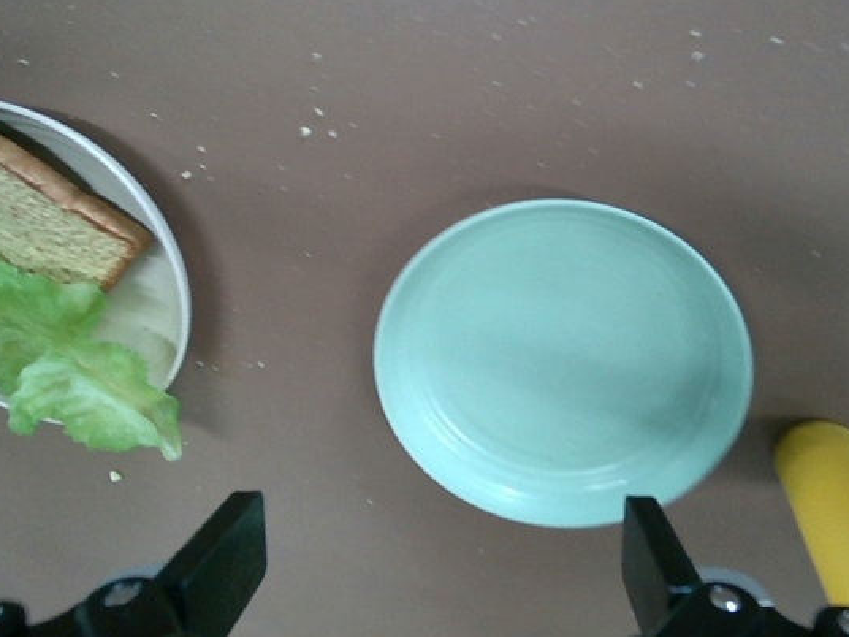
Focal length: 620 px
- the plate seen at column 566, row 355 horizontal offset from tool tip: 55mm to the right.
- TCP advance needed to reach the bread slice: 178mm.
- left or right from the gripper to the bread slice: Left.
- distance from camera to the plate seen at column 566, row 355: 344mm.
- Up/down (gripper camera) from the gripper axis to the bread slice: Up.
